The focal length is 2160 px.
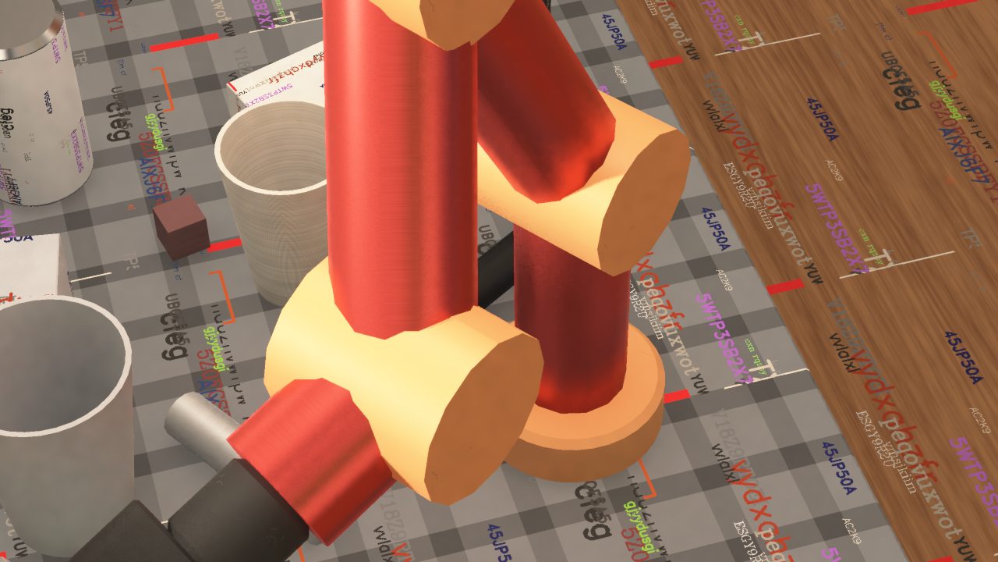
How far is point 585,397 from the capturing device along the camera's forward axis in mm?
1120

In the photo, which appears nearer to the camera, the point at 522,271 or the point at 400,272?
the point at 400,272

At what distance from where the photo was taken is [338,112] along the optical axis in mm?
821

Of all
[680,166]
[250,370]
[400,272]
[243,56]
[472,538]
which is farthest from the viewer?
[243,56]

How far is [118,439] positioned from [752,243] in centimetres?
117.7

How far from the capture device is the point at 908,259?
6.995 feet

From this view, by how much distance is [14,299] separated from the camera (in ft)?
3.714

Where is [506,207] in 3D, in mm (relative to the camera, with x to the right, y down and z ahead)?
(4, -35, 1029)

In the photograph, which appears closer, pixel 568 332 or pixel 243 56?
pixel 568 332

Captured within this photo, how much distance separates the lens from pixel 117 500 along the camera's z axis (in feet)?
3.603

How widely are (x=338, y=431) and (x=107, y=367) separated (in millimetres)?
294

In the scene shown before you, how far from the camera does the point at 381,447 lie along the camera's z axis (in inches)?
33.04

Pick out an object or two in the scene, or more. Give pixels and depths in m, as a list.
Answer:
- cube (181, 227): 1.242 m

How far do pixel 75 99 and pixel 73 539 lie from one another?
0.938 ft

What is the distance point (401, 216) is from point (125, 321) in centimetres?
44.2

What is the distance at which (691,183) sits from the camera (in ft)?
4.250

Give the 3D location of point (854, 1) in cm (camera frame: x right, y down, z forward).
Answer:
(39.5, -31.0, 240.4)

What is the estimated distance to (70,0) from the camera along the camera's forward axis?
142.1 cm
